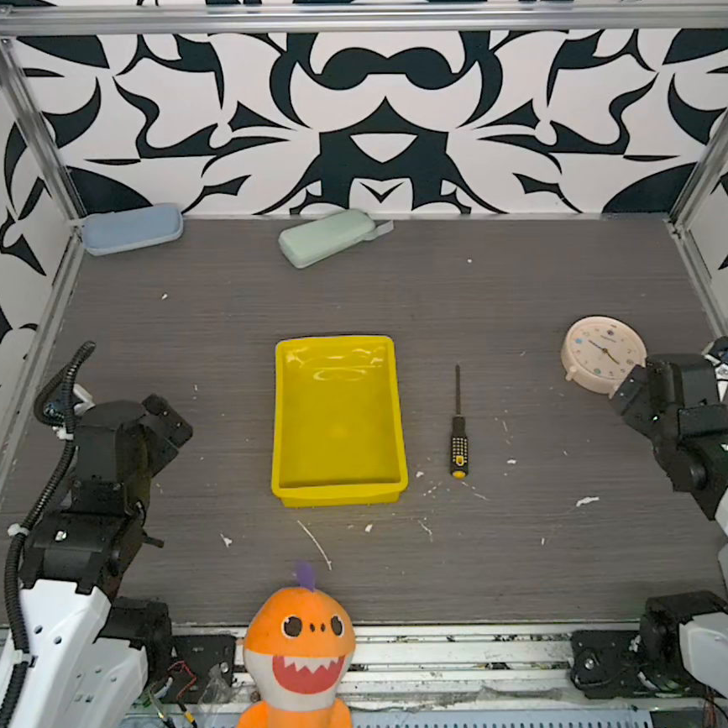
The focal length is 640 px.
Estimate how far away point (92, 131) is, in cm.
113.0
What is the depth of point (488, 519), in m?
0.870
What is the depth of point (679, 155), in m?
1.171
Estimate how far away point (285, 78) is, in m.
1.062
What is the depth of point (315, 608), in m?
0.718
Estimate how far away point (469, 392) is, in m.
0.994
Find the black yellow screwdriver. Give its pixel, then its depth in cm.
(458, 443), 91.3 cm
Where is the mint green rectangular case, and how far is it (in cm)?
(304, 246), 116.4 cm
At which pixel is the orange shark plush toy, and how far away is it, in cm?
(299, 642), 69.4 cm
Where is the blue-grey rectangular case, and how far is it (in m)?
(116, 231), 1.190 m
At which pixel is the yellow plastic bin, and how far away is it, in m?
(337, 440), 0.938 m
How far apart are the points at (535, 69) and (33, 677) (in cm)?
101.2
